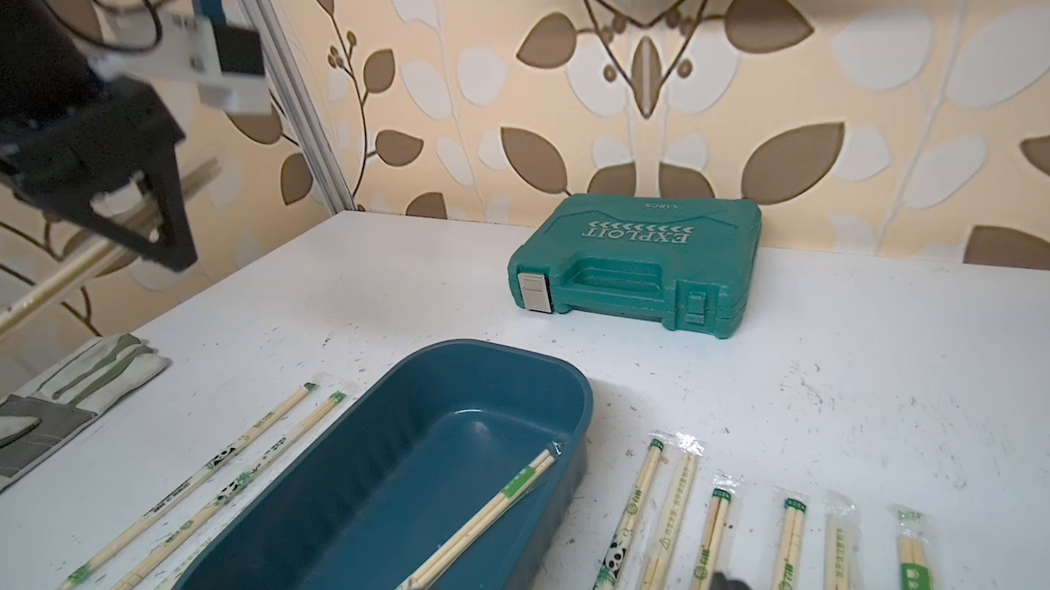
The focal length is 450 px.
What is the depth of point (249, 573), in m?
0.268
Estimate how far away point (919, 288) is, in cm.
44.0
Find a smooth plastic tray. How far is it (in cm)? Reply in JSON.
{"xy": [431, 442], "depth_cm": 36.9}
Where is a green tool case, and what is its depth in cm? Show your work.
Pixel: (625, 257)
Opposite edges: (529, 239), (751, 271)
Size in the image = √((751 - 529)² + (271 - 239)²) = 224 px
Actual size ≈ 23.7 cm
Depth = focal length × actual size / size in the image = 450 × 23.7 / 224 = 47.6 cm
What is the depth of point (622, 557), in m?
0.277
